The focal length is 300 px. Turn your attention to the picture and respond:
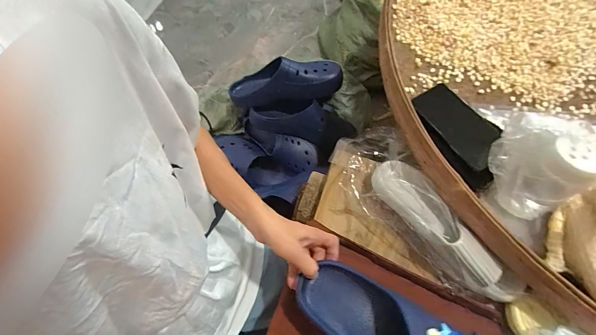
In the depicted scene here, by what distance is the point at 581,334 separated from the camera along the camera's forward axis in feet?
1.29

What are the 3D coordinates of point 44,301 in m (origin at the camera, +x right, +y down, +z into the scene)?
(-0.162, 0.085, 0.192)

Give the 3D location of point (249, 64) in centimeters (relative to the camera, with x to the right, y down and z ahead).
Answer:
(-26.6, -56.5, 165.4)

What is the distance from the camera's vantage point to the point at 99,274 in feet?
0.80

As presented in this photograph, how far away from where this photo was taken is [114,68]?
0.23 meters

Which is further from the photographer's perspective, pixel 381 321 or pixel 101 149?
pixel 381 321

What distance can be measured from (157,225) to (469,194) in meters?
0.39

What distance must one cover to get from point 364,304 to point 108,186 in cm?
32.3

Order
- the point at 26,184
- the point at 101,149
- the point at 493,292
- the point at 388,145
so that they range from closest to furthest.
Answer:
the point at 26,184, the point at 101,149, the point at 493,292, the point at 388,145

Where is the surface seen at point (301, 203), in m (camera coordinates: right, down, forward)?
(0.007, 0.067, 0.560)

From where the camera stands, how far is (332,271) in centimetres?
41.7

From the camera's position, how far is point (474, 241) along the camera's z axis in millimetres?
432

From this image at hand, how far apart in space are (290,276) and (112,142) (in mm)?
298

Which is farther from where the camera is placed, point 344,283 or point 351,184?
point 351,184

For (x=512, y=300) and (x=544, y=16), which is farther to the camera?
(x=544, y=16)

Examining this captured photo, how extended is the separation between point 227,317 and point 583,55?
88.5cm

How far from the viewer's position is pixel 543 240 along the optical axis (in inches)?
18.46

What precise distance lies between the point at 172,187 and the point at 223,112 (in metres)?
0.80

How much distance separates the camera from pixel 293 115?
33.39 inches

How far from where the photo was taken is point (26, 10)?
17.6 cm

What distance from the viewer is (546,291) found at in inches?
15.58

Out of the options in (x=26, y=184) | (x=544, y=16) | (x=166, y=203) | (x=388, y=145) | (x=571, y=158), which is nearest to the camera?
(x=26, y=184)
